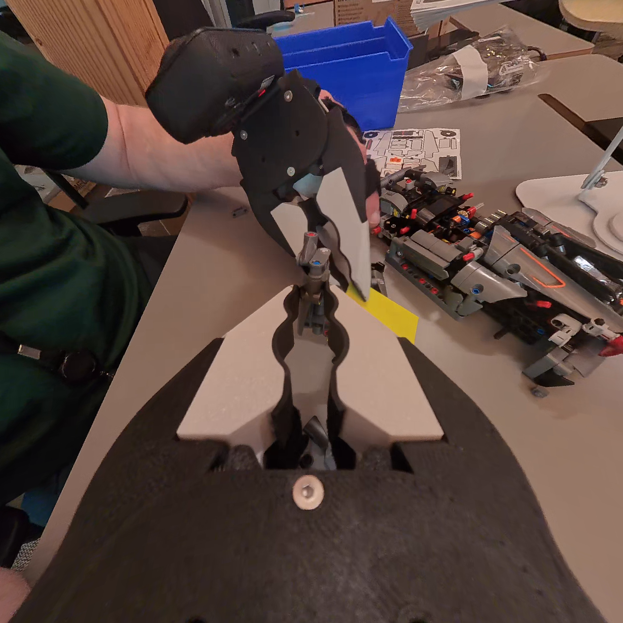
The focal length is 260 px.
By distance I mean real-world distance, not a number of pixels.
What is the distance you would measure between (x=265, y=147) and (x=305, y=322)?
0.425 ft

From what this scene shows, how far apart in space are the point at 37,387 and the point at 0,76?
276 millimetres

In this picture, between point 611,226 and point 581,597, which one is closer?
point 581,597

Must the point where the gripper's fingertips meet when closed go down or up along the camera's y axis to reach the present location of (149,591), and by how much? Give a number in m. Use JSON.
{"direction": "down", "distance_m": 0.056}

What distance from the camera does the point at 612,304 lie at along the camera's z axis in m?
0.176

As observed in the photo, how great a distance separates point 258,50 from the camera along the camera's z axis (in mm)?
140

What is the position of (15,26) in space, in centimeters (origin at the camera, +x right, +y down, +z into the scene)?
(-159.7, -153.7, 141.1)

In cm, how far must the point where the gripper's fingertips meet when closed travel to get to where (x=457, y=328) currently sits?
15.8

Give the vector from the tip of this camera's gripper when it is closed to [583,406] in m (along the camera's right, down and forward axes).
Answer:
(0.196, 0.083, 0.036)

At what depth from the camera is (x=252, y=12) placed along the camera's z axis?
1.896m

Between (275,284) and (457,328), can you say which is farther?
(275,284)

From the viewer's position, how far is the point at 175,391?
0.074 m

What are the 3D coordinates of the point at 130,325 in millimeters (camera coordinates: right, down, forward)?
(-208, 17, 300)

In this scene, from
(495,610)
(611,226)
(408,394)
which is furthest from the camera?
(611,226)

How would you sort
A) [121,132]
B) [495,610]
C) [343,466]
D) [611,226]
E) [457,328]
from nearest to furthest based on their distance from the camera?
[495,610] → [343,466] → [457,328] → [611,226] → [121,132]

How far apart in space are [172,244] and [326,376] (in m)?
0.391

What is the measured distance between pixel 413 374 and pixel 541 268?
0.602ft

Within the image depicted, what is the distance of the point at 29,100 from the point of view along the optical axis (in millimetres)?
250

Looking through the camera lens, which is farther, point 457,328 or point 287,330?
point 457,328

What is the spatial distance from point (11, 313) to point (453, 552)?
0.323 metres

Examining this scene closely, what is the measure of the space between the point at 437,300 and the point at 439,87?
452 mm

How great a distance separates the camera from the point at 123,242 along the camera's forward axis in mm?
345

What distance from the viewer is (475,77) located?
0.443 m

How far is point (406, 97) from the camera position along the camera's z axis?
0.470m

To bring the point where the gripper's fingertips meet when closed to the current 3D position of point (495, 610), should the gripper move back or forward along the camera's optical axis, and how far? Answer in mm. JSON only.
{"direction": "back", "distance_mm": 115}

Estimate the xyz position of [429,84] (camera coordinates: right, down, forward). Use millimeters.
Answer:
(208, -401, 462)

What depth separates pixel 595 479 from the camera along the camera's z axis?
16.6 centimetres
